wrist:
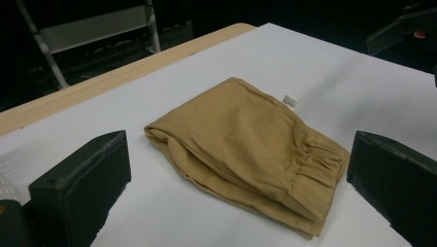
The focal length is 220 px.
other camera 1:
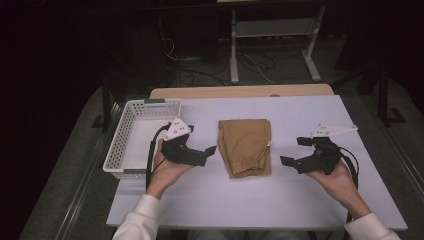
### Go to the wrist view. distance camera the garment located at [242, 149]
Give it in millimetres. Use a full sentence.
In camera coordinates, the garment located at [242, 149] has a depth of 259 mm.

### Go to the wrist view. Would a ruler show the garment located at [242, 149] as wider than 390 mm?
No.

